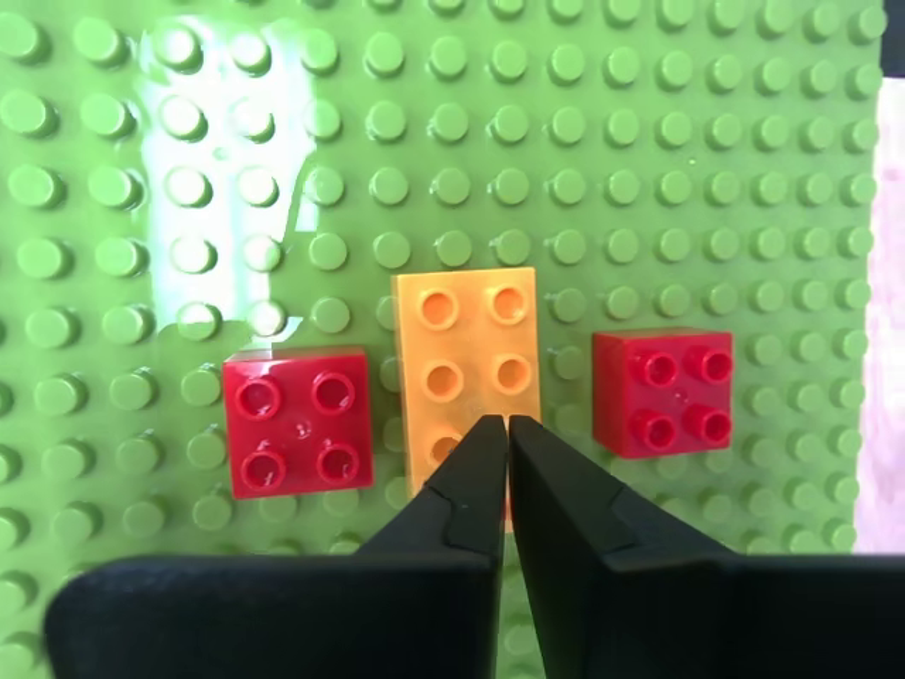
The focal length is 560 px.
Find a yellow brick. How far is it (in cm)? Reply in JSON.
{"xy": [465, 371], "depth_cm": 12.5}
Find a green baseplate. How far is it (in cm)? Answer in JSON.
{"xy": [679, 170], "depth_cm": 16.1}
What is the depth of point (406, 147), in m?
0.145
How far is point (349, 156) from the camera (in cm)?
14.3
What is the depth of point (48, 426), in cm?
13.5
